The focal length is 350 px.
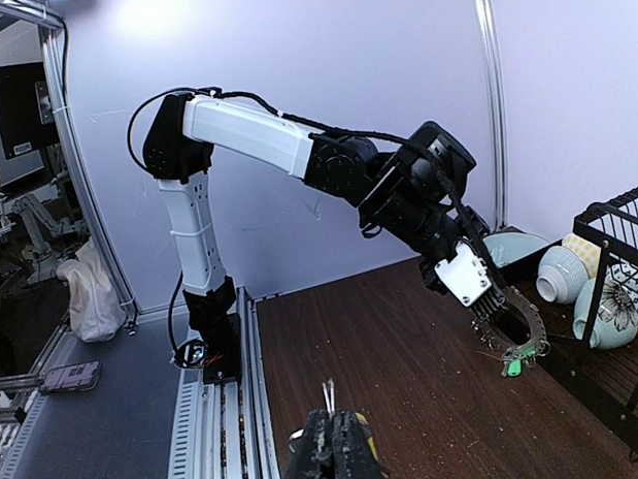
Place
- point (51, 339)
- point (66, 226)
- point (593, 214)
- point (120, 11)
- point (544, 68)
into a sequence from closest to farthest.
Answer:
1. point (593, 214)
2. point (120, 11)
3. point (544, 68)
4. point (51, 339)
5. point (66, 226)

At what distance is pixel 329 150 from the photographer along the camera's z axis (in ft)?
1.15

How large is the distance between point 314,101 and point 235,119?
1.226ft

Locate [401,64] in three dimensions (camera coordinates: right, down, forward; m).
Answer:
(0.185, -0.396, 0.711)

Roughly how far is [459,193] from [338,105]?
1.532 feet

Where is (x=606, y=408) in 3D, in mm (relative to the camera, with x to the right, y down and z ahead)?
(353, 210, 294)

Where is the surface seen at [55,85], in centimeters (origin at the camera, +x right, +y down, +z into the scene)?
(-56.4, -32.5, 54.8)

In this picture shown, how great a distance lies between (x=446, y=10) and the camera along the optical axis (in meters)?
0.68

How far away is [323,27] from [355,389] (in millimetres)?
689

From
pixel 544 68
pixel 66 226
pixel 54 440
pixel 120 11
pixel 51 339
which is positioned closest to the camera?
pixel 54 440

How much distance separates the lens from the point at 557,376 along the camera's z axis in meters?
0.39

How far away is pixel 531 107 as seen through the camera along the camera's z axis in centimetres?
68.1

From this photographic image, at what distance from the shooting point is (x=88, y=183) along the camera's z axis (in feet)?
2.16

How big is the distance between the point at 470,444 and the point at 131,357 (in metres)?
0.65

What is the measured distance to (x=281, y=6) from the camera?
61.0 centimetres

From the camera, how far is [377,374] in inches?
20.09

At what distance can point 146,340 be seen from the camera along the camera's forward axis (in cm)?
68.6

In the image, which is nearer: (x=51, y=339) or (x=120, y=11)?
(x=120, y=11)

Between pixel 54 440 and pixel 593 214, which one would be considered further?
pixel 54 440

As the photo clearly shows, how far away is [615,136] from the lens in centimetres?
47.0

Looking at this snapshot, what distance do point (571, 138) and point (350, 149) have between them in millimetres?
572

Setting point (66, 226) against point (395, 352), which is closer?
point (395, 352)

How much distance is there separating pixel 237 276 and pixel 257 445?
45.9cm
